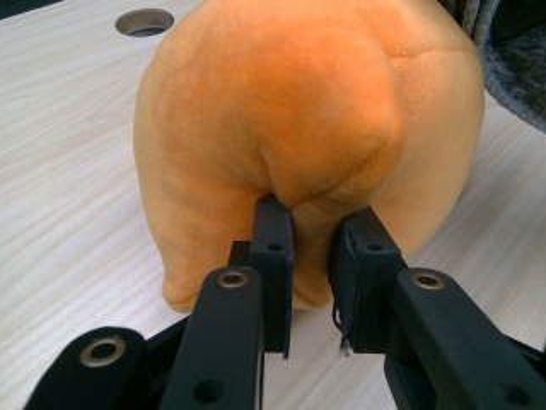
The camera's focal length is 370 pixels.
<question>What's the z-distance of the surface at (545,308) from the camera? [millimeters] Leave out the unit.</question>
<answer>172</answer>
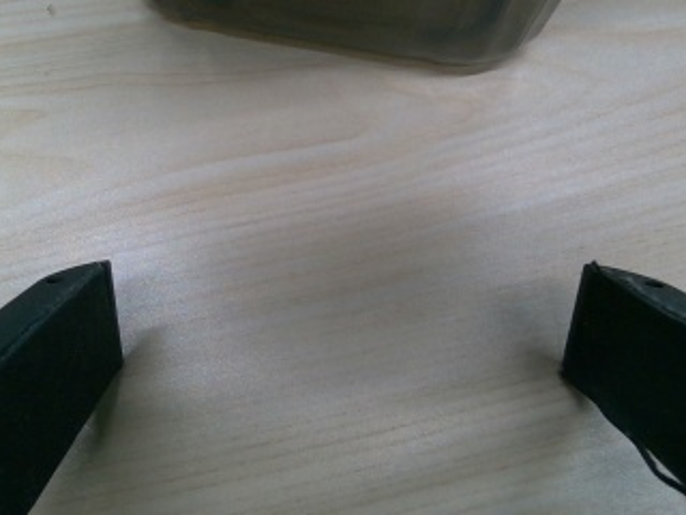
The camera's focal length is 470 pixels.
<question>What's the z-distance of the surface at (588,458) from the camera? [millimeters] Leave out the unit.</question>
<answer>100</answer>
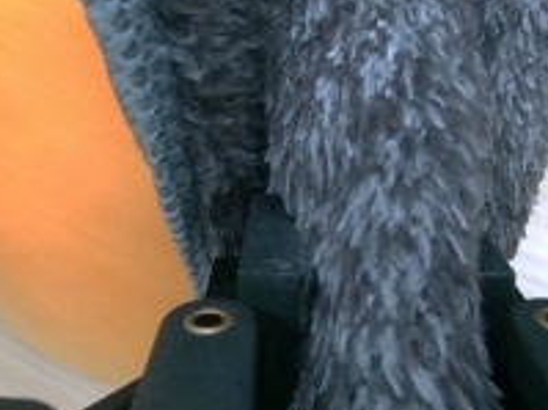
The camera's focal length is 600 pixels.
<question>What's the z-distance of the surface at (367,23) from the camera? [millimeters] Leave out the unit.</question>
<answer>78</answer>
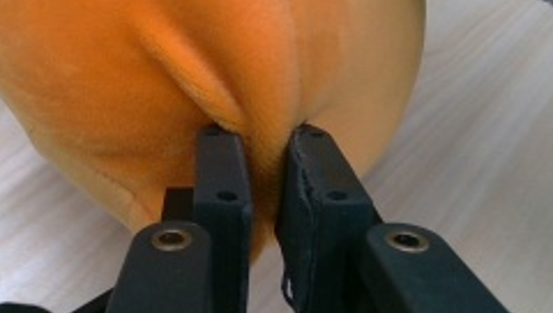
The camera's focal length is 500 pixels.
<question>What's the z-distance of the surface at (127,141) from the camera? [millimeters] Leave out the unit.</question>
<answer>102</answer>
